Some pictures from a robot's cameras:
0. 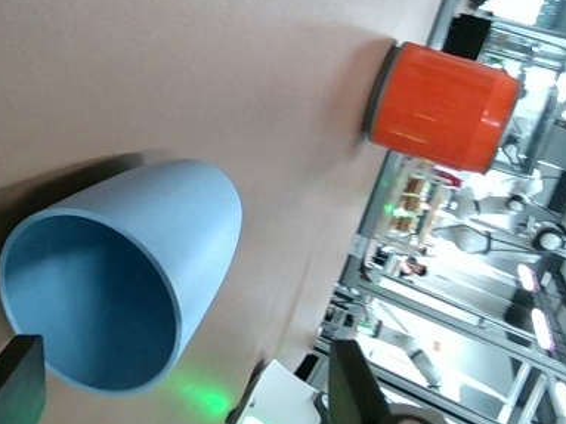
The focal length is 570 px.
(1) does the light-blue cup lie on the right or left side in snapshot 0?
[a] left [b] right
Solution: a
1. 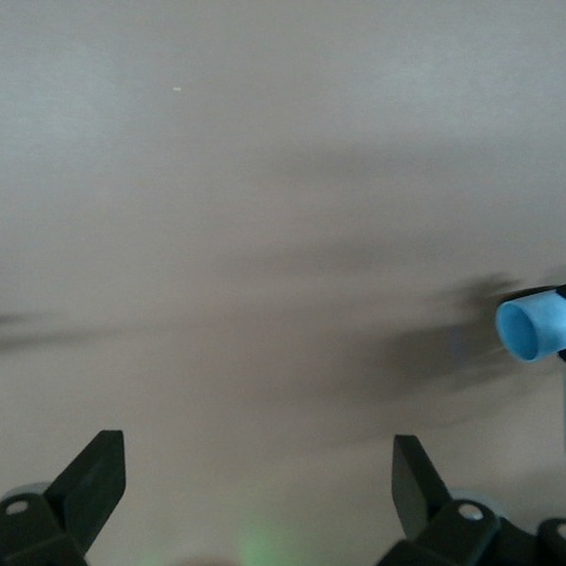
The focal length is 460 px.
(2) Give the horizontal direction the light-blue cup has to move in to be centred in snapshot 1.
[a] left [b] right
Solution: a
